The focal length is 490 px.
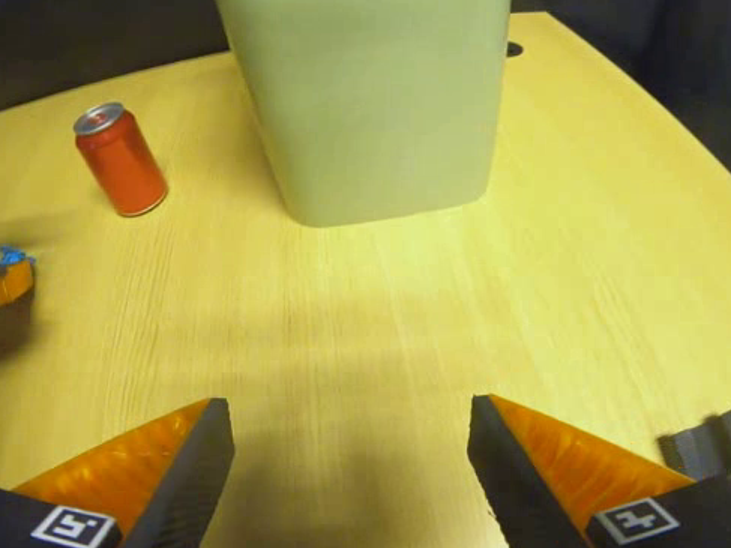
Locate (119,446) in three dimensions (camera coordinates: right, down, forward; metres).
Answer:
(-0.066, 0.057, 0.113)

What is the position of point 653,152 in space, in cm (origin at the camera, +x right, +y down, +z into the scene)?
(28.6, -12.3, 40.1)

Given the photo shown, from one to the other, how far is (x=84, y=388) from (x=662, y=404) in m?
0.406

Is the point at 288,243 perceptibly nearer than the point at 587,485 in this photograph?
No

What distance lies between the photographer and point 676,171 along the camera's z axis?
1.251 feet

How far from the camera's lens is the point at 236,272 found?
0.379 meters

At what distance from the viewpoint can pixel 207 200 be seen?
44.0cm

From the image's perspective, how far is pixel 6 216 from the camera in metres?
0.460

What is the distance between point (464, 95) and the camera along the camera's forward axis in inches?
11.57

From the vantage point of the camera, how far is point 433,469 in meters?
0.266

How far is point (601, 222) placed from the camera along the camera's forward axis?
0.361m

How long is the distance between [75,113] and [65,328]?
44.5cm

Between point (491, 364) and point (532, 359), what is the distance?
0.027 m

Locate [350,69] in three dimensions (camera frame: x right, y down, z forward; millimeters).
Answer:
(-8, -138, 267)

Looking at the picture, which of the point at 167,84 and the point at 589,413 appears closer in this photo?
the point at 589,413

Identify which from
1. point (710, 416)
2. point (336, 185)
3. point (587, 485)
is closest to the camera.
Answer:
point (587, 485)

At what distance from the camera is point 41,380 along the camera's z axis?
322 millimetres

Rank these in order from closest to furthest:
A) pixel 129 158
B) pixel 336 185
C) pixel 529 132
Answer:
pixel 336 185, pixel 129 158, pixel 529 132

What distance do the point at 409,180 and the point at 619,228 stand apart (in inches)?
7.05

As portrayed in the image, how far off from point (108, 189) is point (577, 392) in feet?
1.419

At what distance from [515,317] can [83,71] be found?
2.385 ft

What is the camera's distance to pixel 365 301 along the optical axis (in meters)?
0.347

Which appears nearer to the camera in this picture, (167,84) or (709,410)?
(709,410)
